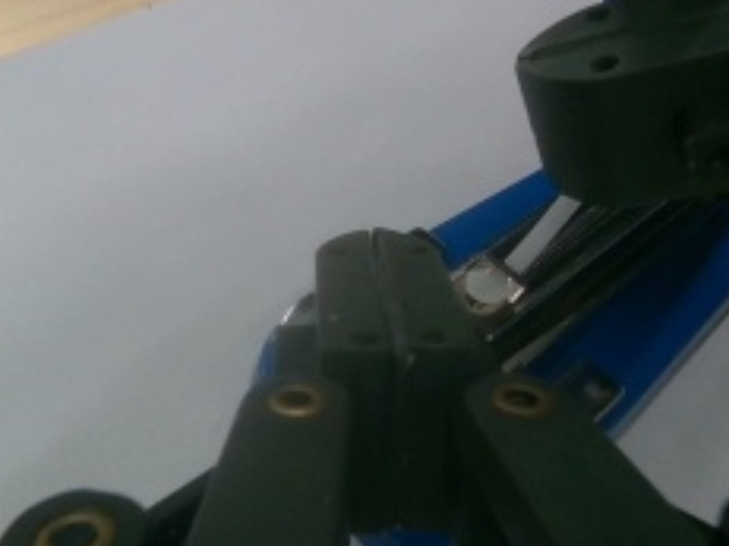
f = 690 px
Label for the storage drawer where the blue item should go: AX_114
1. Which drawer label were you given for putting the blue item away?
AX_114
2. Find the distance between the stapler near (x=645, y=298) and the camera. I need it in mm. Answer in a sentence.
From the lens, the stapler near (x=645, y=298) is about 144 millimeters away.
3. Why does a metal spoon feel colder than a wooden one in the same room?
Metal conducts heat away from your skin faster than wood does.
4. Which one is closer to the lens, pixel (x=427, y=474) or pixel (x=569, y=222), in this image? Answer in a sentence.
From the camera's viewpoint, the closer of pixel (x=427, y=474) and pixel (x=569, y=222) is pixel (x=427, y=474).
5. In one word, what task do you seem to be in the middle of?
Refilling
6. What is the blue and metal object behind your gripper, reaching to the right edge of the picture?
An open stapler
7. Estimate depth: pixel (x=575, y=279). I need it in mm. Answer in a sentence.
Pixel (x=575, y=279) sits 129 millimeters from the camera.
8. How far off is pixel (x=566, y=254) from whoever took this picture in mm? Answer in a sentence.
In camera coordinates, pixel (x=566, y=254) has a depth of 130 millimeters.
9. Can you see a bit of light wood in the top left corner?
Yes, a small piece of light wood shows in the top left corner.
